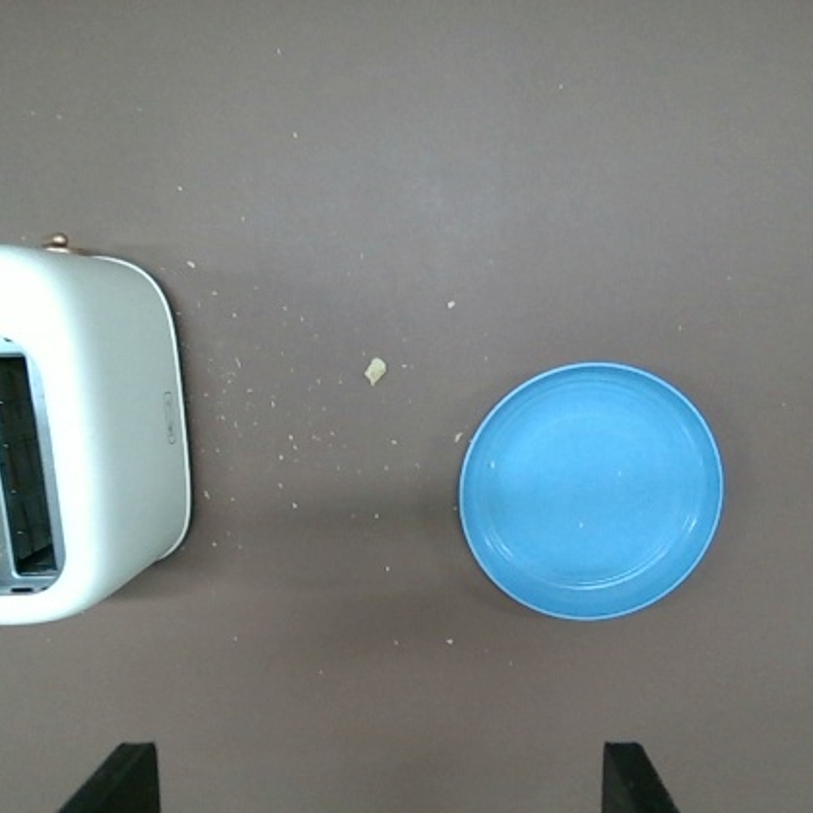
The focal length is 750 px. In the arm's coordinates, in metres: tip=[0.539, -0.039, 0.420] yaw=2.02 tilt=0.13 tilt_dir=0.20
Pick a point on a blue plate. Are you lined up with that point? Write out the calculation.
Blue plate: pixel (590, 480)
Going straight down, the gripper lands at: (435, 435)
Gap right in the image ~ 0.120 m
Gap up in the image ~ -0.037 m
Image right, in the arm's axes = (cos(yaw), sin(yaw)) = (cos(2.02), sin(2.02)) = (-0.434, 0.901)
Image up, in the arm's axes = (-sin(yaw), cos(yaw)) = (-0.901, -0.434)
Move = gap right * image right + gap up * image up = 0.120 * (-0.434, 0.901) + (-0.037) * (-0.901, -0.434) = (-0.019, 0.124) m
New position = tip + move = (0.539, -0.039) + (-0.019, 0.124) = (0.520, 0.085) m
Distance to move = sqrt((-0.019)**2 + 0.124**2) = 0.125 m
Lined up (within 0.02 m)? 0.125 >= 0.02, so no
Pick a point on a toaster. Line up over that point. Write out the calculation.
Toaster: pixel (51, 338)
Going straight down, the gripper lands at: (435, 435)
Gap right in the image ~ -0.208 m
Gap up in the image ~ 0.084 m
Image right, in the arm's axes = (cos(yaw), sin(yaw)) = (cos(2.02), sin(2.02)) = (-0.434, 0.901)
Image up, in the arm's axes = (-sin(yaw), cos(yaw)) = (-0.901, -0.434)
Move = gap right * image right + gap up * image up = -0.208 * (-0.434, 0.901) + 0.084 * (-0.901, -0.434) = (0.015, -0.224) m
New position = tip + move = (0.539, -0.039) + (0.015, -0.224) = (0.554, -0.263) m
Distance to move = sqrt(0.015**2 + (-0.224)**2) = 0.225 m
Lined up to begin with (within 0.02 m)? 0.225 >= 0.02, so no
